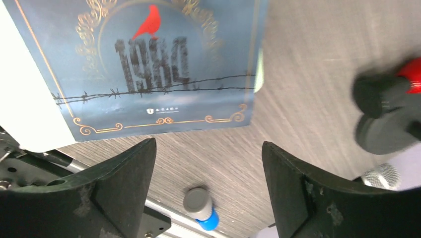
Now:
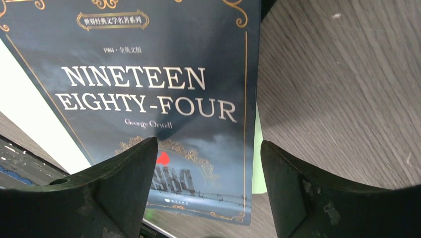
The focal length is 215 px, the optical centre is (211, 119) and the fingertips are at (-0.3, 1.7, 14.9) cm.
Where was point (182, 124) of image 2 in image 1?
out of view
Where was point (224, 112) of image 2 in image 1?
out of view
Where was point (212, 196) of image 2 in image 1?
[210, 83]
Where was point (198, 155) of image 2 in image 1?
[200, 5]
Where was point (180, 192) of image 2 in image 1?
[169, 88]
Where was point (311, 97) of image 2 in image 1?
out of view
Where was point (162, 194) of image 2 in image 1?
[144, 100]
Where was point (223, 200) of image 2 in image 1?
[222, 88]
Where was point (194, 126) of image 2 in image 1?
out of view
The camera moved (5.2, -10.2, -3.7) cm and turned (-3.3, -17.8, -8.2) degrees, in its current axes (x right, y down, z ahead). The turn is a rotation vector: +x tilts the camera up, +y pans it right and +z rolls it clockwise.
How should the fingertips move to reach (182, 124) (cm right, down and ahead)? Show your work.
Same point in image 1: out of view, so can't triangulate
Estimated depth ≈ 14.2 cm
Right of the camera = (x - centre x) · depth / focal length = (182 - 211) · 14.2 / 215 = -1.9 cm
Down from the camera = (y - centre y) · depth / focal length = (124 - 119) · 14.2 / 215 = 0.3 cm
Offset = (right, down, depth) - fingertips = (-1.9, 0.3, 14.2) - (-0.3, 1.7, 14.9) = (-1.6, -1.4, -0.7) cm
Between the fingers? maybe
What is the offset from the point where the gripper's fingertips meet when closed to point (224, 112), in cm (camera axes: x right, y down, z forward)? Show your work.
Same point in image 1: out of view, so can't triangulate
Estimated depth ≈ 13.1 cm
Right of the camera = (x - centre x) · depth / focal length = (224 - 211) · 13.1 / 215 = 0.8 cm
Down from the camera = (y - centre y) · depth / focal length = (112 - 119) · 13.1 / 215 = -0.4 cm
Offset = (right, down, depth) - fingertips = (0.8, -0.4, 13.1) - (-0.3, 1.7, 14.9) = (1.1, -2.1, -1.8) cm
Between the fingers? no
